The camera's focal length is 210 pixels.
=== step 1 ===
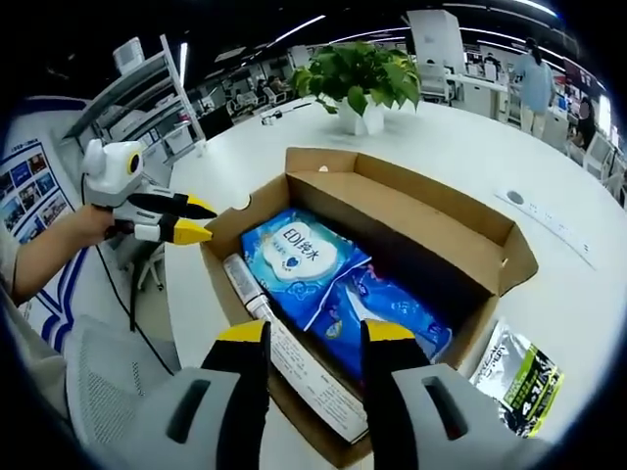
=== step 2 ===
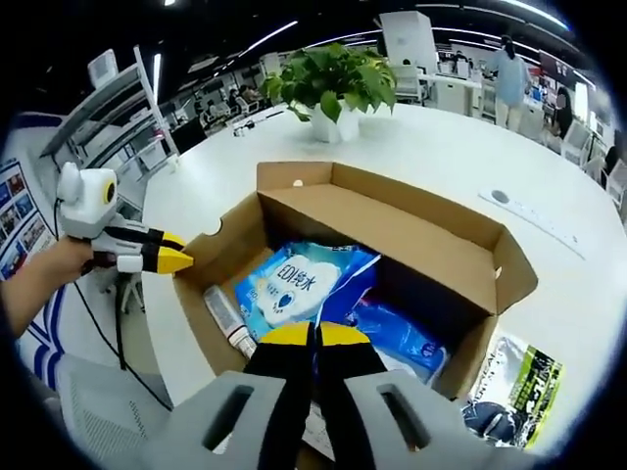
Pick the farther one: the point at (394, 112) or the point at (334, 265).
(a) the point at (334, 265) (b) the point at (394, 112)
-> b
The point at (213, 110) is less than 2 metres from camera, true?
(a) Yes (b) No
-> b
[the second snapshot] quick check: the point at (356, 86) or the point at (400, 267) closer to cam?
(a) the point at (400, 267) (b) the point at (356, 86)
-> a
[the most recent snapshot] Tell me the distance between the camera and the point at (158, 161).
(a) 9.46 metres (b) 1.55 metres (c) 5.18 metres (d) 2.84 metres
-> b
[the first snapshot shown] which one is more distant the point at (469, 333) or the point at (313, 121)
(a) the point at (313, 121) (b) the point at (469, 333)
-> a
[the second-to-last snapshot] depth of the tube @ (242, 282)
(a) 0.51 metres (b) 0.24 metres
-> b
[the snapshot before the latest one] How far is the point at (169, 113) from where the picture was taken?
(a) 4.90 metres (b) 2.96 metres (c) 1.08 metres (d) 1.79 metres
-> d
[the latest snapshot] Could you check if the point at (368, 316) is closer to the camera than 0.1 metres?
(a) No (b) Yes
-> a
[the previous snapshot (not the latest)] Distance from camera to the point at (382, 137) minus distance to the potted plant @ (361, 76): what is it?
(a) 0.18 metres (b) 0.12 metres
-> b
